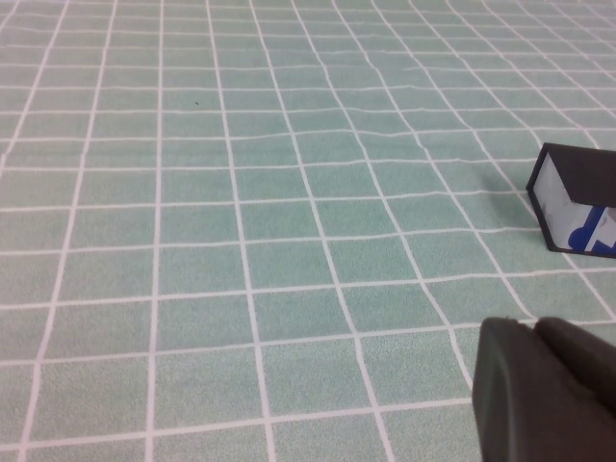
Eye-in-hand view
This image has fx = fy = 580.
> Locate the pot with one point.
No pot visible.
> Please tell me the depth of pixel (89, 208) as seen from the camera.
35.9 centimeters.
